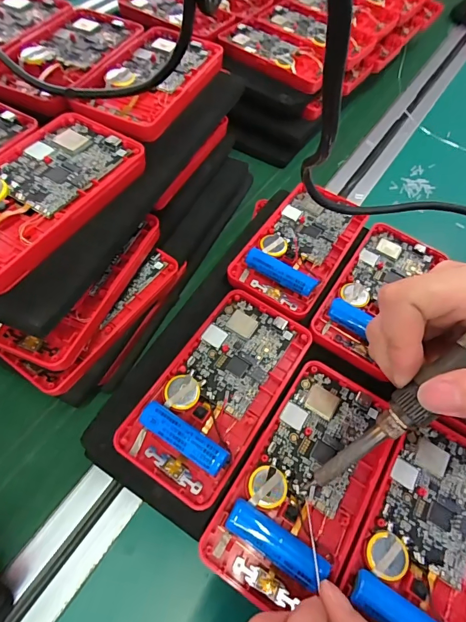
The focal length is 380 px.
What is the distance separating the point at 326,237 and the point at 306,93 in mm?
178

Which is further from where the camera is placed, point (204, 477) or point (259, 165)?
point (259, 165)

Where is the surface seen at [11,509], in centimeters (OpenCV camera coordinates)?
(-13.4, 12.0, 23.2)

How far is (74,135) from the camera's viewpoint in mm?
230

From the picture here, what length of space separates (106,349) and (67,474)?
82 millimetres

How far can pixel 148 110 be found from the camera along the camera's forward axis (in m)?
0.257

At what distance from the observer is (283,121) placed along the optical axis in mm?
392

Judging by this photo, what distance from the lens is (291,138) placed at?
398 millimetres

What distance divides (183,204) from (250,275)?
8.7 cm

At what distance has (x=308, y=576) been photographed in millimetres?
174

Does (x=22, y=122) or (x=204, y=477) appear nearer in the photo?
(x=204, y=477)

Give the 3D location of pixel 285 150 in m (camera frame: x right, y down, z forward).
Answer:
(0.054, -0.167, 0.398)

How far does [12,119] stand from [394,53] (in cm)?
43.5

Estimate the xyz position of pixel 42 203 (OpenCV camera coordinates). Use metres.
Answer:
(-0.100, -0.056, 0.201)

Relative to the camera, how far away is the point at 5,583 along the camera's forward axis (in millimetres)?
210

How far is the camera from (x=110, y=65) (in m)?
0.268

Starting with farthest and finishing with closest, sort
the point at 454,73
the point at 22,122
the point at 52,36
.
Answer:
the point at 454,73 → the point at 52,36 → the point at 22,122

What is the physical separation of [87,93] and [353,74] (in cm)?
32.4

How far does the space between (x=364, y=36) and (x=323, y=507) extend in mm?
457

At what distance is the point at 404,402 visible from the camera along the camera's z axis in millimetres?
174

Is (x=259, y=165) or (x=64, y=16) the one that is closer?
(x=64, y=16)

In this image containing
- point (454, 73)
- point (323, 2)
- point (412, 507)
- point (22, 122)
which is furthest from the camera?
point (454, 73)

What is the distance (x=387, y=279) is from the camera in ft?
0.901
